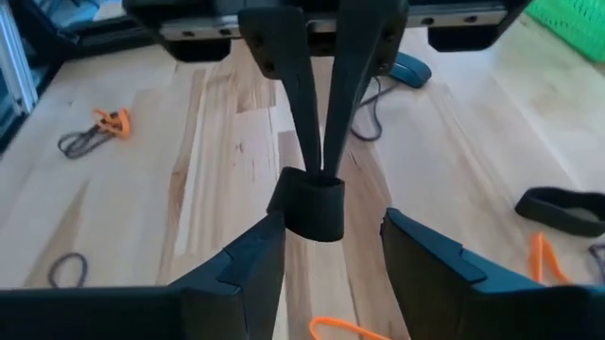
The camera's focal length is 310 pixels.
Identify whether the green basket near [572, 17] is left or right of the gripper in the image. right
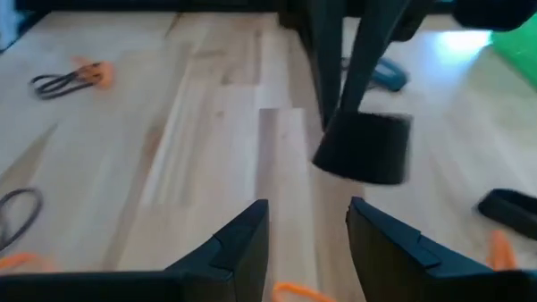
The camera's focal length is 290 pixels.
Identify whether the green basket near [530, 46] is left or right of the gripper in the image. right
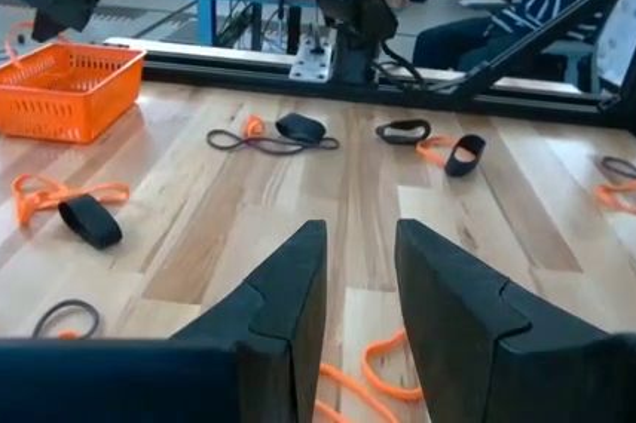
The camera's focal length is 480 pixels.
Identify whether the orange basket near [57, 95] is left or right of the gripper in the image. left
